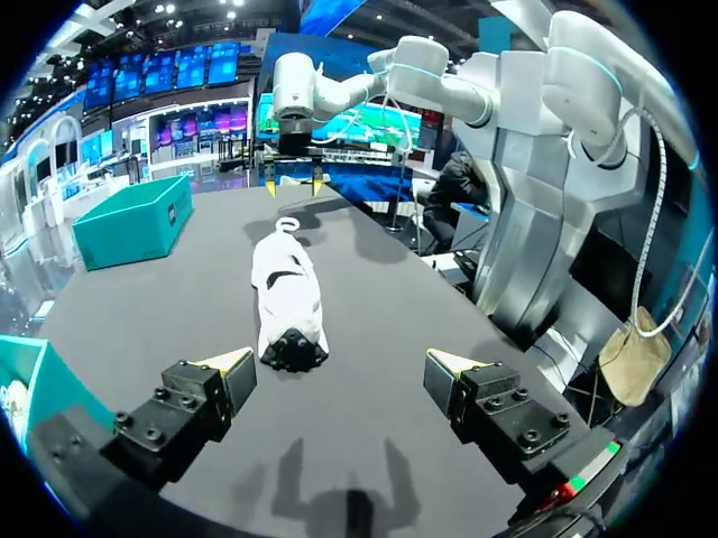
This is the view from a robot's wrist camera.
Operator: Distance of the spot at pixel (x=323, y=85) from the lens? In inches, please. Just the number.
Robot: 18.7
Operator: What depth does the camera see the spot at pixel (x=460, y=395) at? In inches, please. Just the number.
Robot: 2.7
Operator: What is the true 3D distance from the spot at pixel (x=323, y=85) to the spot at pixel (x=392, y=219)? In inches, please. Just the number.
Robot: 102.2
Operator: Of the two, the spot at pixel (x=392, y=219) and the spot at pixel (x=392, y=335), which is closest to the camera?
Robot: spot at pixel (x=392, y=335)
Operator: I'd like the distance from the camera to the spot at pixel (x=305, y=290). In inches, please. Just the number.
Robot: 10.2
